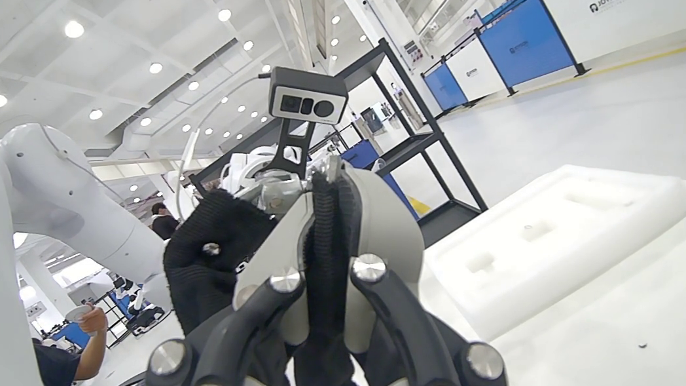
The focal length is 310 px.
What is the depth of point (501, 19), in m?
3.705
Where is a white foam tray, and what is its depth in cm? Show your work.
Location: (558, 237)
Edges: (454, 301), (648, 175)
Size in the image = √((648 - 454)² + (301 - 175)²) = 231 px
True size ≈ 29.9 cm
Distance = focal length × true size / size in the image = 310 × 29.9 / 231 = 40.1 cm
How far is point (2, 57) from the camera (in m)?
2.356
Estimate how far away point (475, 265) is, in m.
0.463
